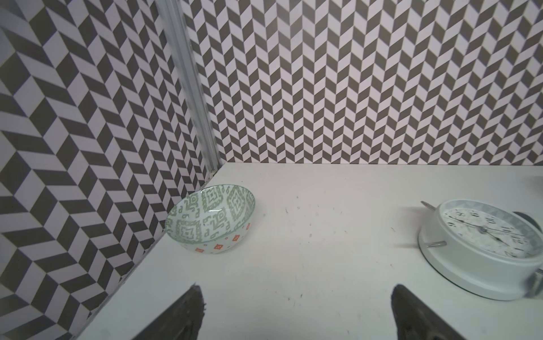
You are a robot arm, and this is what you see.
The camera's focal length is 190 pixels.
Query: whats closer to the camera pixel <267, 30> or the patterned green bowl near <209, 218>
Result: The patterned green bowl near <209, 218>, it seems.
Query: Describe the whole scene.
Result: A white surface stands in front of walls covered in a dark and light zigzag pattern. A green and white patterned bowl with small orange-red marks sits on the left, and a round, pale object with a dial-like top and small protruding parts sits on the right. Two dark, blurry gripper fingers show at the bottom edge.
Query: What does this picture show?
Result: It shows a gripper's view of a white surface with a patterned bowl and a round, pale object on it, in front of zigzag-patterned walls.
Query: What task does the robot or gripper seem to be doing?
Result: It's not clear, as the gripper isn't holding anything and is just facing a mostly empty white surface.
